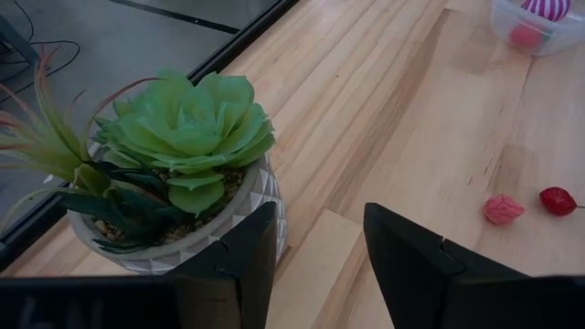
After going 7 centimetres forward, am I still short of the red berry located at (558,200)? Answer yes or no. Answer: Yes
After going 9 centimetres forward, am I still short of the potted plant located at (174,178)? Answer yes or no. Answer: No
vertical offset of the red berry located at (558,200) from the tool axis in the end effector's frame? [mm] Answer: 60 millimetres down
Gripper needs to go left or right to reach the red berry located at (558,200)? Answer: Right
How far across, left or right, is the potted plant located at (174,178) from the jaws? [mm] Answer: 71 millimetres to the left
